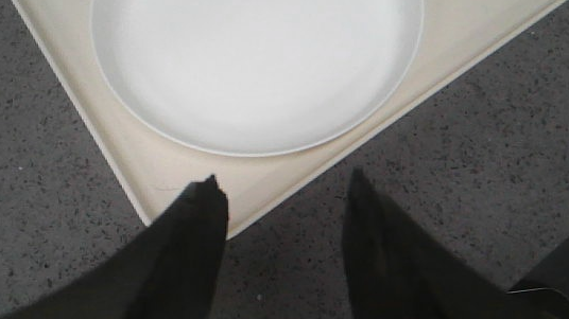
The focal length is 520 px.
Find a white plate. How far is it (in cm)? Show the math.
Pixel: (256, 17)
Opposite edges: (91, 15), (421, 15)
Size in the image = 421 − 91 = 330 px
Real size ≈ 18.4 cm
Depth = focal length × real size / size in the image = 520 × 18.4 / 330 = 29.0 cm
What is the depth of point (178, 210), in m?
0.102
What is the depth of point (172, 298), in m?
0.087
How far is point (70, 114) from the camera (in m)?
0.290
